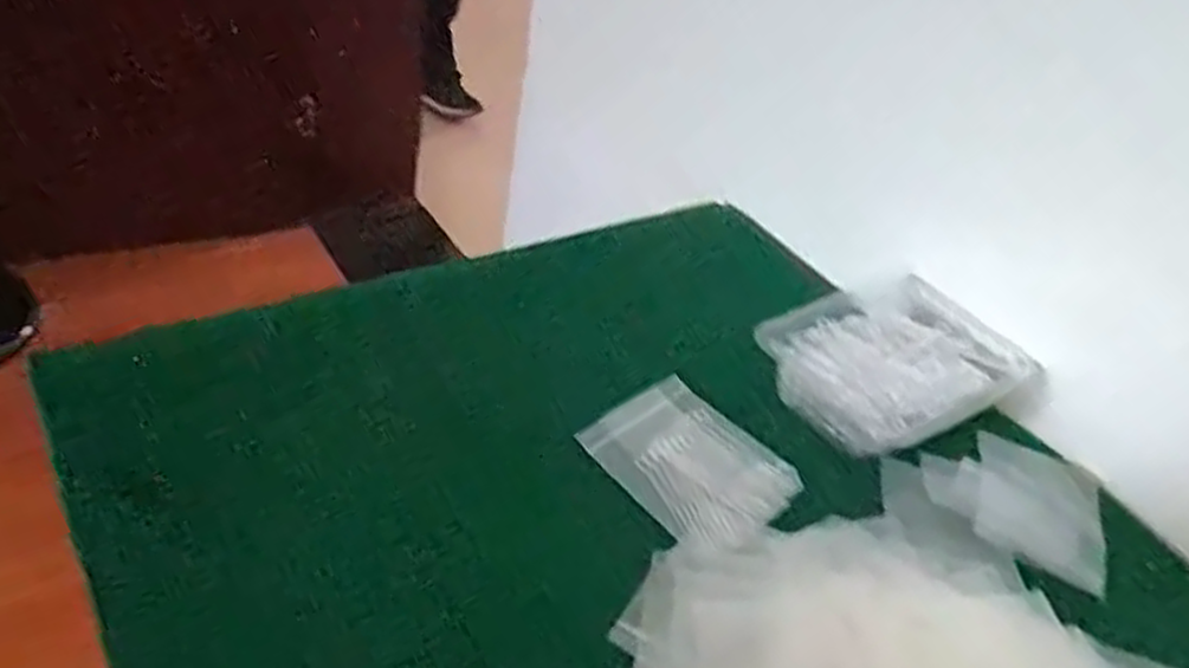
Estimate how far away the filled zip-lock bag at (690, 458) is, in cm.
59.5
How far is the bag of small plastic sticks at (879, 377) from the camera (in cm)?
65.7
